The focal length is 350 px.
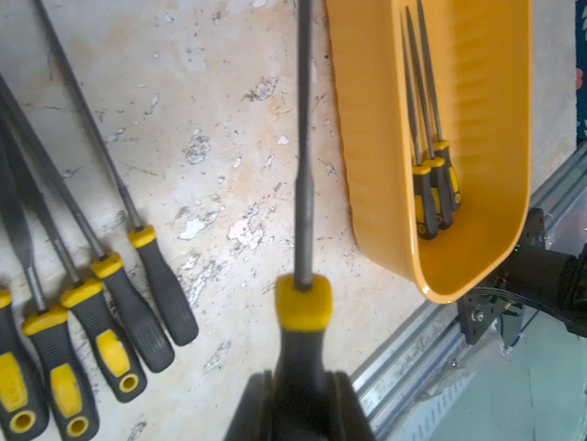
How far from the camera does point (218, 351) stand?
22.0 cm

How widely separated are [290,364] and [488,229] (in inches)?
10.92

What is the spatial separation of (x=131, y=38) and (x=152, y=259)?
0.327ft

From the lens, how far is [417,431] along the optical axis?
0.359 m

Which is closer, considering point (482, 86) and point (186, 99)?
point (186, 99)

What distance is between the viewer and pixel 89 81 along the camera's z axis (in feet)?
0.520

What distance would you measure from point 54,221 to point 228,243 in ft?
0.282

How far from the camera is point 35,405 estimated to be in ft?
0.514

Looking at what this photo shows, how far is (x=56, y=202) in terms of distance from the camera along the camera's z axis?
0.161m

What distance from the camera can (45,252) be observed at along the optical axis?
0.162 meters

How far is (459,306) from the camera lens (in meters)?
0.375

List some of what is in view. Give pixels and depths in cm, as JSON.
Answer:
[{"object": "box", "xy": [492, 93], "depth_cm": 28.3}]

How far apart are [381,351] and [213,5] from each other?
10.95 inches

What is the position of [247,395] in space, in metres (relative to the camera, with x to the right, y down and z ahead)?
(-0.010, 0.036, 0.081)

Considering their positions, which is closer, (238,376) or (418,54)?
(238,376)

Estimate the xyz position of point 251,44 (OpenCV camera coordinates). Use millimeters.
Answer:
(-25, -97, 198)

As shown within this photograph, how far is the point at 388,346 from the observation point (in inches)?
12.55

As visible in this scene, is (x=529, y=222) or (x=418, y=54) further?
(x=529, y=222)
